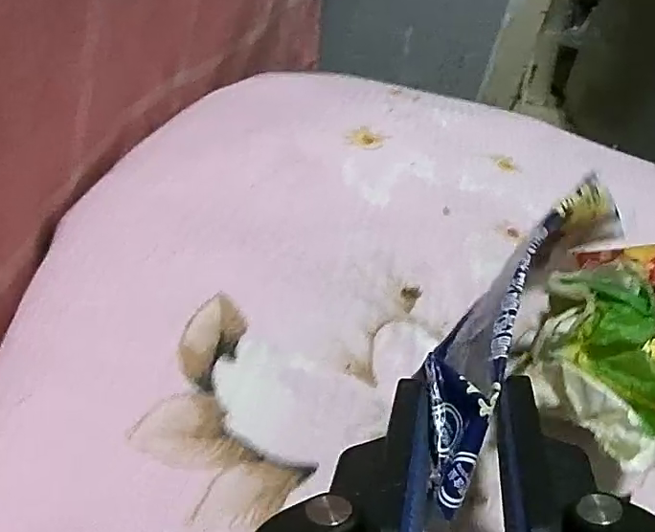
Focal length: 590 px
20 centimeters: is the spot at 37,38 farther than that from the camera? No
